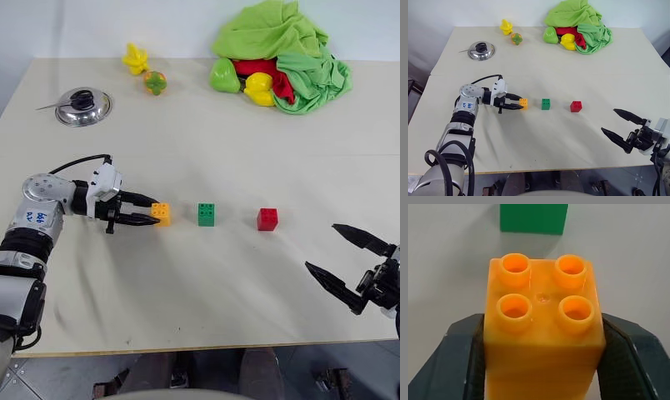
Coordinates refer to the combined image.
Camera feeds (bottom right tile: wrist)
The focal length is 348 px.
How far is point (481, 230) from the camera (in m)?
0.181
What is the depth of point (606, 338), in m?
0.089
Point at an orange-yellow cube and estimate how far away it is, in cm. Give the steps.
Location: (543, 330)
Edge pixels: (484, 330), (603, 334)
Apparent span = √((603 - 484)² + (334 - 330)²) = 119 px
Real span ≈ 3.0 cm
Distance from the camera = focal length · real span / apparent span = 348 · 3.0 / 119 = 8.8 cm
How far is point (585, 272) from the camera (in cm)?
9.7
